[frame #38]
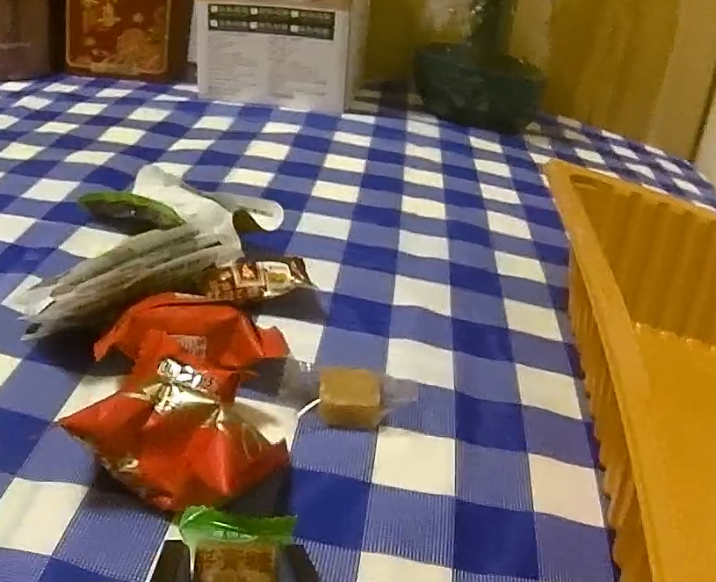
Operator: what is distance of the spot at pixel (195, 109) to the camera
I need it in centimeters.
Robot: 53.0
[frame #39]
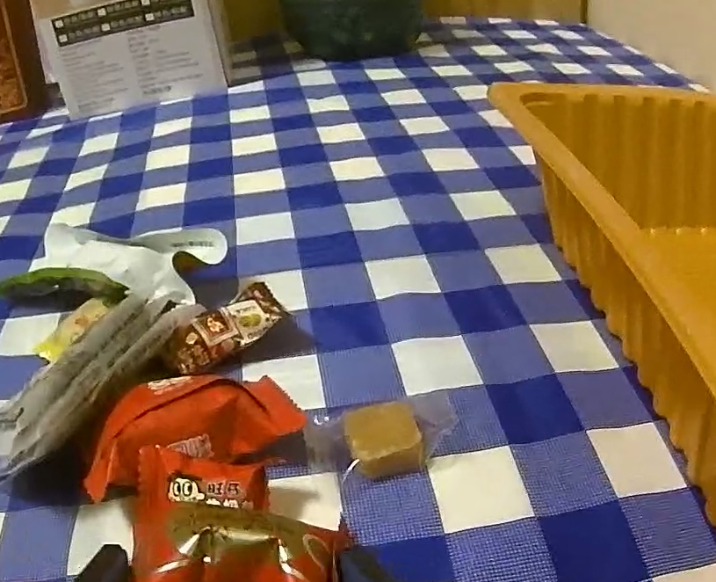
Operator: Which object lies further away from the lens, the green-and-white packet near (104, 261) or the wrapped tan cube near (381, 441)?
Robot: green-and-white packet
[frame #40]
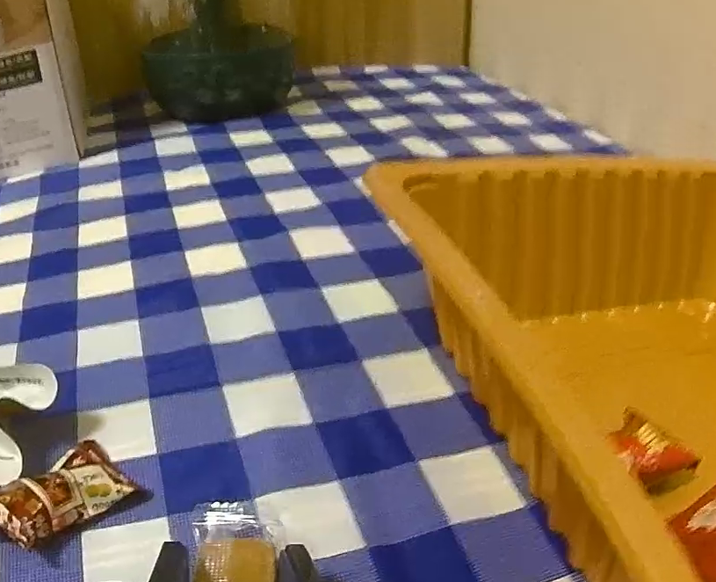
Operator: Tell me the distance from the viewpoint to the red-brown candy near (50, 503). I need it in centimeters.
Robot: 17.0
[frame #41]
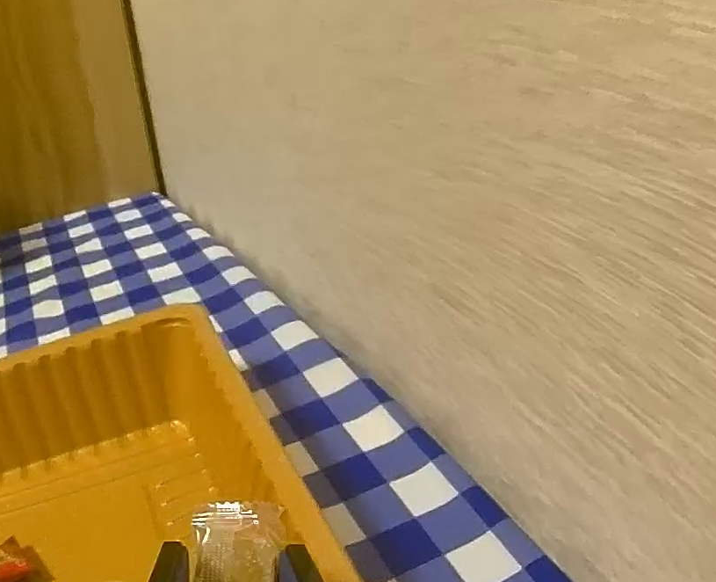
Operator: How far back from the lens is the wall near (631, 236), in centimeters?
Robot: 21.5
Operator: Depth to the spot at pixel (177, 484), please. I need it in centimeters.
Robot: 34.4
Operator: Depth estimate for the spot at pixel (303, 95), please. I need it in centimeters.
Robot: 40.1
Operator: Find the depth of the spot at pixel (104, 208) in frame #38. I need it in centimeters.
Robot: 33.1
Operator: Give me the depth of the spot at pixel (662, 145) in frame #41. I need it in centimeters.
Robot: 19.3
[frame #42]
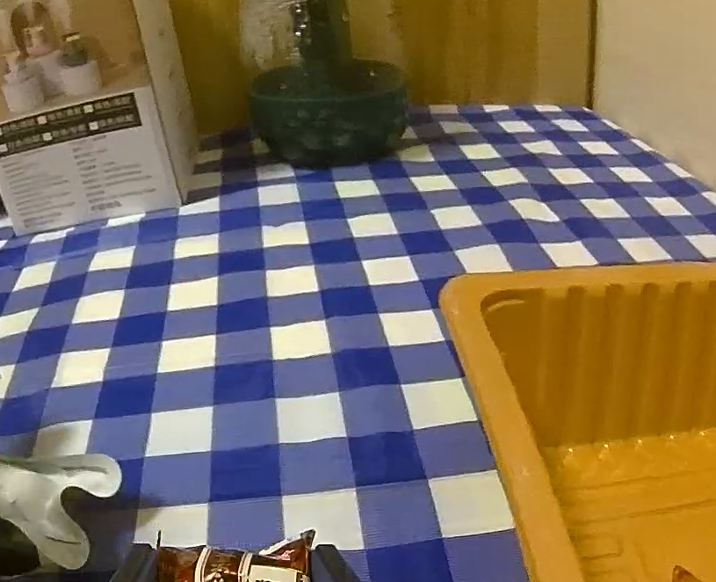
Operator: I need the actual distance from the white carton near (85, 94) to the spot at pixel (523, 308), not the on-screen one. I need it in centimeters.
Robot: 32.5
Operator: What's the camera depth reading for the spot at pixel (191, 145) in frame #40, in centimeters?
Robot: 45.4
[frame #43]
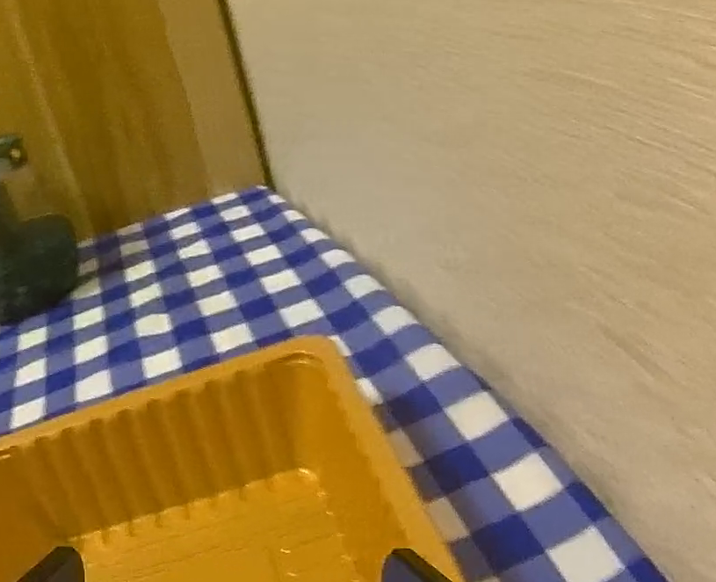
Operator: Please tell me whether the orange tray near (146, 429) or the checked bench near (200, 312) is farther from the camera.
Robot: checked bench
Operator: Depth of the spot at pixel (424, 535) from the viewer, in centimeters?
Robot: 22.7
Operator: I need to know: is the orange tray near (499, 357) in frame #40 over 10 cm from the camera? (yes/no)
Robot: Yes.
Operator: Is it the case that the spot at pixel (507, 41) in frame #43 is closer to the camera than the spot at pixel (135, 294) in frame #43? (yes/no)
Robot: Yes.
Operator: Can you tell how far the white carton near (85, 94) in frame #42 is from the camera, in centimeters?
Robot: 40.3
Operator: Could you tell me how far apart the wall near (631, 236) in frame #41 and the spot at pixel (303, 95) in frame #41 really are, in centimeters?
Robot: 24.7
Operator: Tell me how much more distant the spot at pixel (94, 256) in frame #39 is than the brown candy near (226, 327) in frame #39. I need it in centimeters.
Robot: 4.0
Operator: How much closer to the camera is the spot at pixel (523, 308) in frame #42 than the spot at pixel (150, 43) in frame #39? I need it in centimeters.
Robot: 24.2
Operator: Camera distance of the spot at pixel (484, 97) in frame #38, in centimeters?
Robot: 57.0
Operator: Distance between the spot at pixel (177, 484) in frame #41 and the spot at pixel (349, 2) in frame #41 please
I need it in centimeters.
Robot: 27.7
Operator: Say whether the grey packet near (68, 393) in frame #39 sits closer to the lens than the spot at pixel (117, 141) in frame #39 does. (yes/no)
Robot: Yes.
